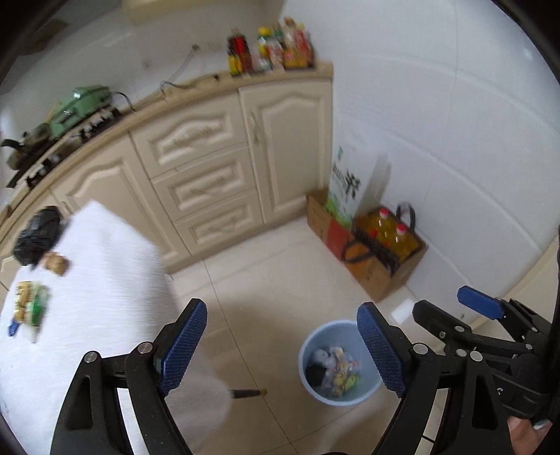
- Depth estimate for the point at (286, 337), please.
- Estimated at 831 millimeters.
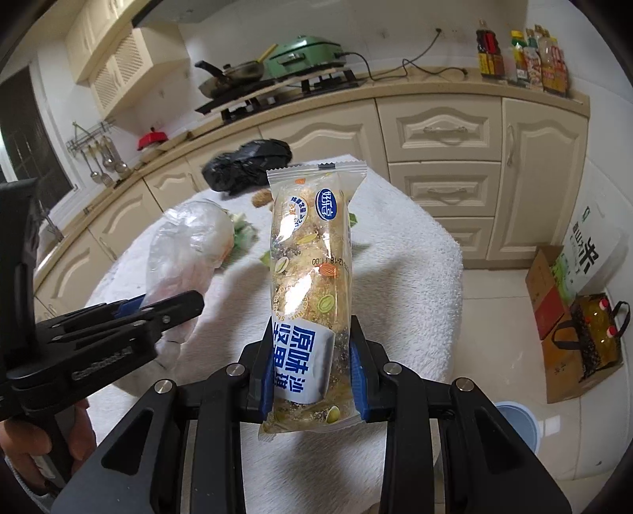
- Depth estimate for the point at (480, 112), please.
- Estimated at 475 millimeters.
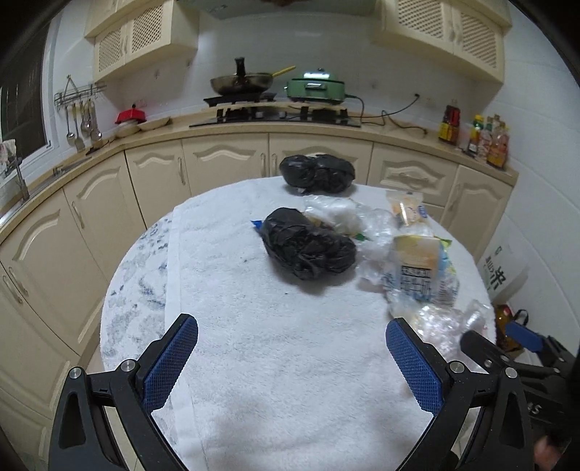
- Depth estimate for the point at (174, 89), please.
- Estimated at 1075 millimeters.
